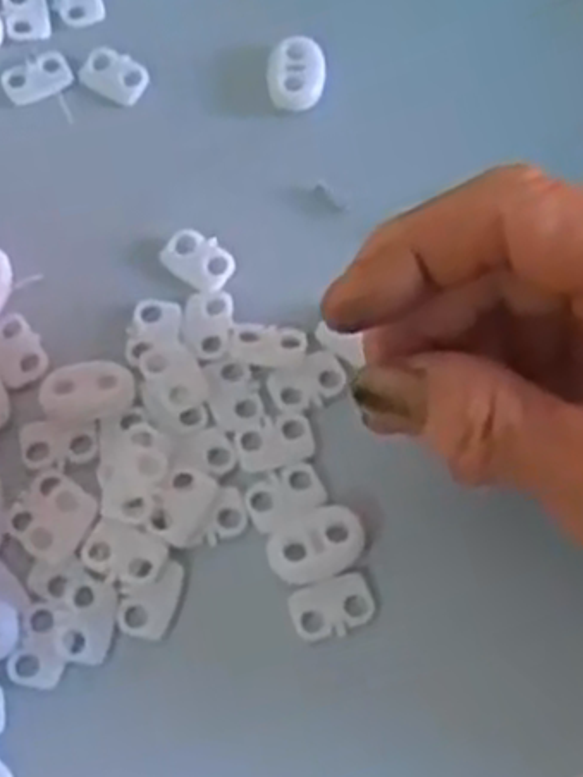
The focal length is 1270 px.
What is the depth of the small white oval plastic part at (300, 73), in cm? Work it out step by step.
Edge pixels: (296, 35), (296, 111)
Real span ~ 2.0 cm
Span in pixels = 111 - 35 = 76 px
Depth = focal length * real span / span in pixels = 1270 * 2.0 / 76 = 33.4 cm
